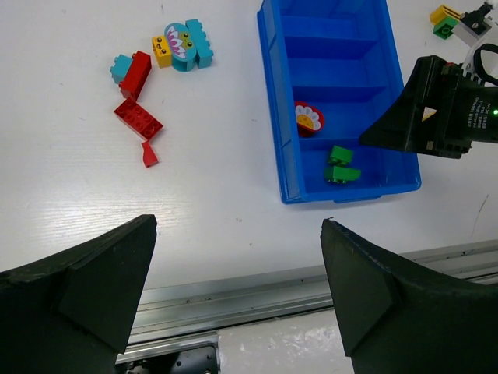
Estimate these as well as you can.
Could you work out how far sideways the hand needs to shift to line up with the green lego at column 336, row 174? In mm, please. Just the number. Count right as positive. +138
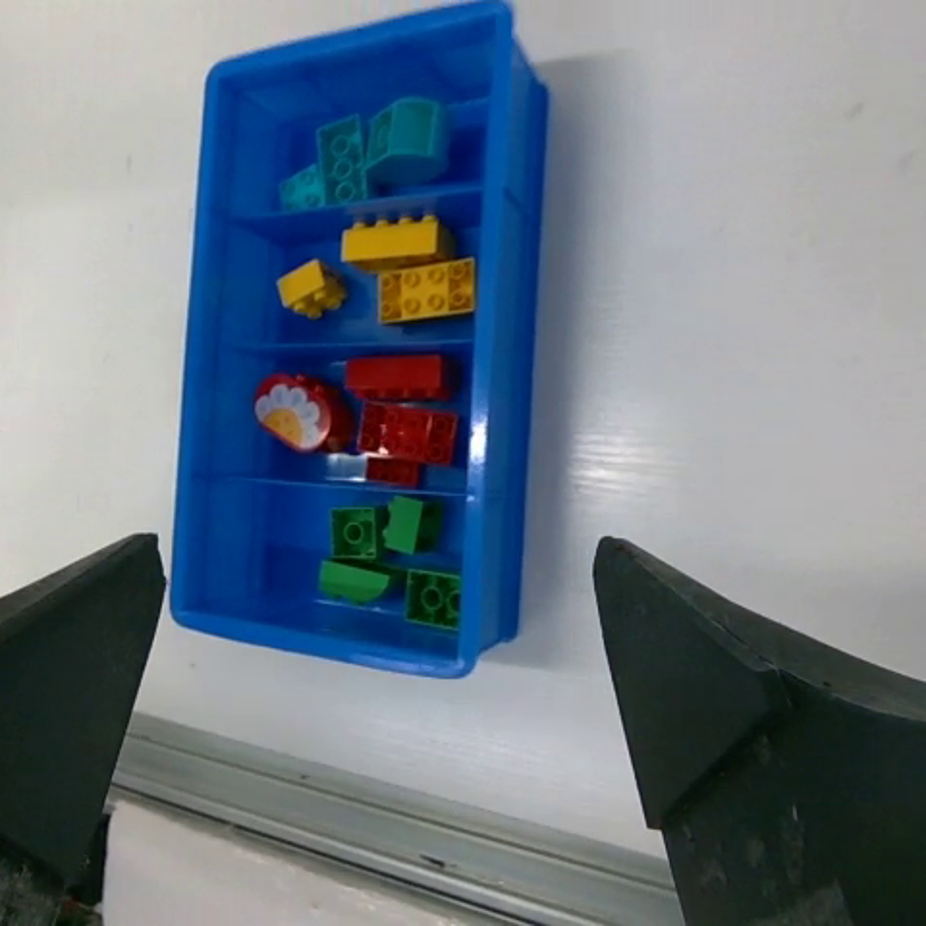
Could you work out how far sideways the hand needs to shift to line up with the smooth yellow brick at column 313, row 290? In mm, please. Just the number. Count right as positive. -54
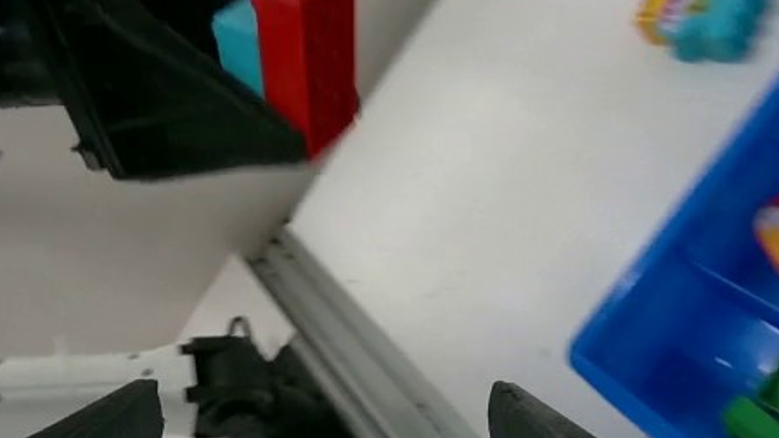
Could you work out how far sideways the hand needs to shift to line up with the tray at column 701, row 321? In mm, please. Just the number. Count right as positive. +231
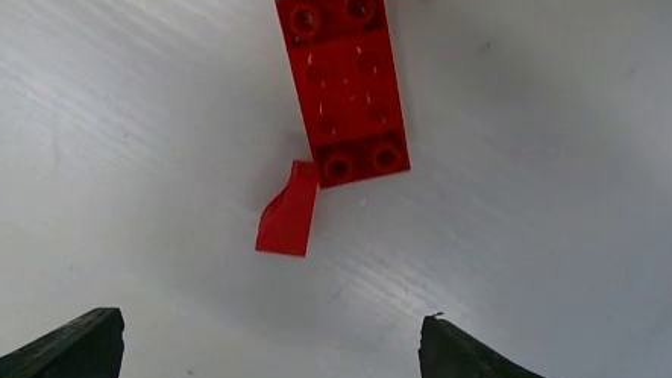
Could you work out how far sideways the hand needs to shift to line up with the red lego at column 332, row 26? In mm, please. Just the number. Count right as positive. +18
